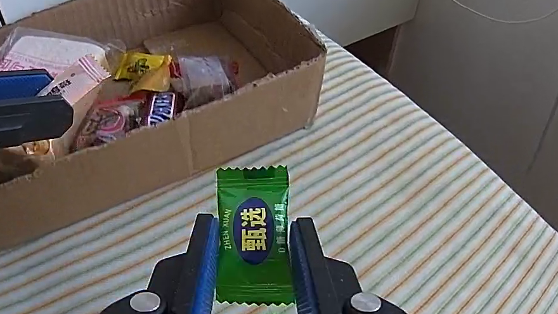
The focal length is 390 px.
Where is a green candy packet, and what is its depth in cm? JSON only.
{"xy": [255, 273], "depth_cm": 11.1}
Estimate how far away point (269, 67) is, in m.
0.312
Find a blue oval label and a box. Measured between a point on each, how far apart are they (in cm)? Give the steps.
Blue oval label: at (252, 222), depth ≈ 12.0 cm
Box: at (191, 10), depth ≈ 34.7 cm
Offset across the image ≈ 14.9 cm
Depth offset = 34.7 − 12.0 = 22.7 cm
Distance = √(offset across the image² + depth offset²) = √(14.9² + 22.7²) = 27.2 cm
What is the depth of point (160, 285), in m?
0.085
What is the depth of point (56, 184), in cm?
18.2
